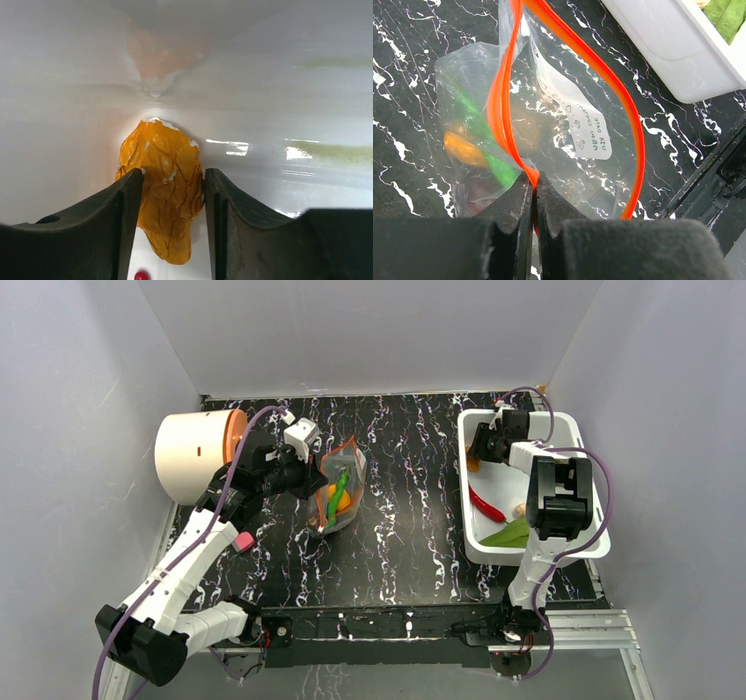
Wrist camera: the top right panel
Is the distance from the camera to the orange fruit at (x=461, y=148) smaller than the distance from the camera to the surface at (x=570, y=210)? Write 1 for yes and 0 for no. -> 0
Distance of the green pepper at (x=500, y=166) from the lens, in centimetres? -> 33.5 cm
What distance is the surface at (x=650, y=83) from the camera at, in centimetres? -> 47.8 cm
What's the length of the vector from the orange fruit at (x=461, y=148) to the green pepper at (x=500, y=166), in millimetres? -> 64 mm
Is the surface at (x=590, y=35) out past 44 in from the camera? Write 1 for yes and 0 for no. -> 0
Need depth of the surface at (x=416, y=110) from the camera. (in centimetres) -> 34.8 cm
